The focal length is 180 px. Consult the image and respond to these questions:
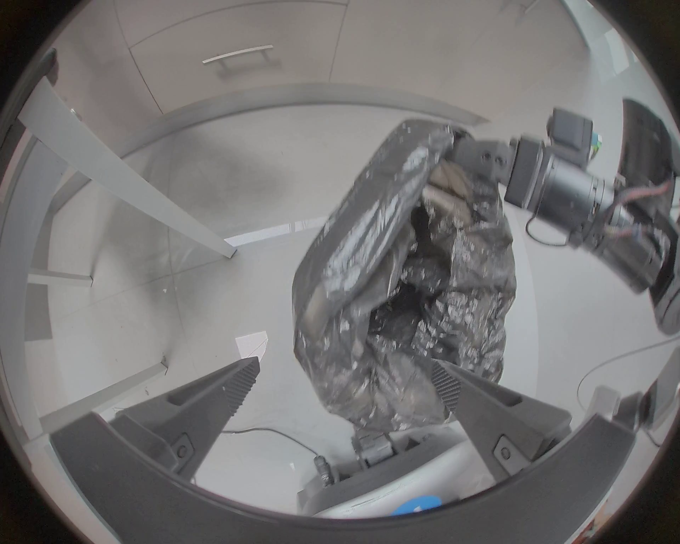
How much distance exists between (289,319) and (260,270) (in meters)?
0.125

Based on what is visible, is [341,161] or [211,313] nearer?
[211,313]

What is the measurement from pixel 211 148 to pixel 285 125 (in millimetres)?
221

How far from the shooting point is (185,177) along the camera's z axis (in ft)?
1.174

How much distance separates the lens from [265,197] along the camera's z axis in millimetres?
402

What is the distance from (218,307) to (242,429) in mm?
303

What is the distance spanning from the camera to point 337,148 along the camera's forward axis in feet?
1.509

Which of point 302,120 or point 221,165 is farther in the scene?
point 302,120

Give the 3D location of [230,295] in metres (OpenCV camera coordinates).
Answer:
(-0.238, 0.049, 0.361)

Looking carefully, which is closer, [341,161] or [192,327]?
[192,327]

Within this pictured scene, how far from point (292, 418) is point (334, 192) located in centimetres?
56.1

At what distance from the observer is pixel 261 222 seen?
15.50 inches

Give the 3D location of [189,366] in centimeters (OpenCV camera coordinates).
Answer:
(-34.4, 21.5, 31.8)

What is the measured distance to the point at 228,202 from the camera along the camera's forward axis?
0.381 metres

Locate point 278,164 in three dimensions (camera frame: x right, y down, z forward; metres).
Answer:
(-0.156, -0.281, 0.417)

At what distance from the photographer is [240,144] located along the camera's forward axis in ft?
1.310

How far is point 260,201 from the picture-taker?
39.8cm

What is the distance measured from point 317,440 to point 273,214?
1.841 ft

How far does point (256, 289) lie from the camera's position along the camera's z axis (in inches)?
14.75

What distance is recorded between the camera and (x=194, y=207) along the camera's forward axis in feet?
1.180

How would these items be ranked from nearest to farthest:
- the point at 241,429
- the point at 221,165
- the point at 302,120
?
the point at 241,429, the point at 221,165, the point at 302,120

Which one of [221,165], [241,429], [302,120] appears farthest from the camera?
[302,120]

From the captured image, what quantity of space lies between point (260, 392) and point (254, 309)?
193 millimetres
